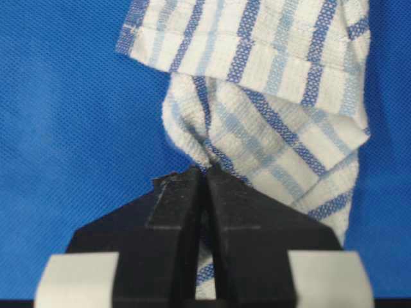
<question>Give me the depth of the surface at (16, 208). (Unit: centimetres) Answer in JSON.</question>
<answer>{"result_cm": 16.3}</answer>
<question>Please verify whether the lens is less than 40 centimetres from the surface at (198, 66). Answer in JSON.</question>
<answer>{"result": true}</answer>
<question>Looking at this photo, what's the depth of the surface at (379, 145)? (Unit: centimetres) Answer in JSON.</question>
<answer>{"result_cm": 15.8}</answer>
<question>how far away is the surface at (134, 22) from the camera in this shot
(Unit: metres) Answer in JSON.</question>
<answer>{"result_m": 0.162}</answer>
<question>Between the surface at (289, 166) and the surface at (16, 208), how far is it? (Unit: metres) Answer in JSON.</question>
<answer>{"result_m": 0.108}</answer>
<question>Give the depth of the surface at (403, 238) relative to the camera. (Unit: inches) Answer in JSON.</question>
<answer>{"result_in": 6.5}</answer>
